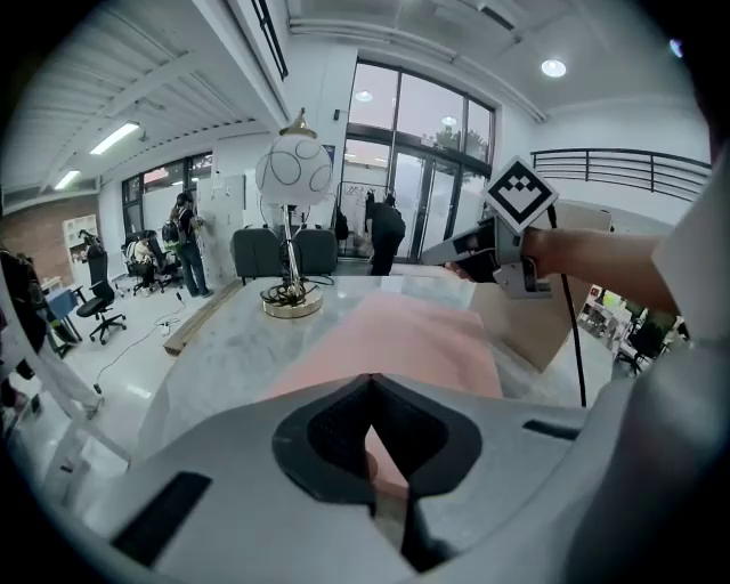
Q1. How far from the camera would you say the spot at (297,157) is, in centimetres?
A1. The camera is 19.9 centimetres from the spot at (297,157).

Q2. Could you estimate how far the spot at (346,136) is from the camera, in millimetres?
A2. Estimated at 2528 millimetres.

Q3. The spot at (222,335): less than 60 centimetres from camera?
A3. yes

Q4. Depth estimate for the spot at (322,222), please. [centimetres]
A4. Looks like 295.2 centimetres.

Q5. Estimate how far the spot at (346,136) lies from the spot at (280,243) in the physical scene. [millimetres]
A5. Estimated: 2763 millimetres.

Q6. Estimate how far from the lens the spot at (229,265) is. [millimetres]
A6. That's 2481 millimetres.

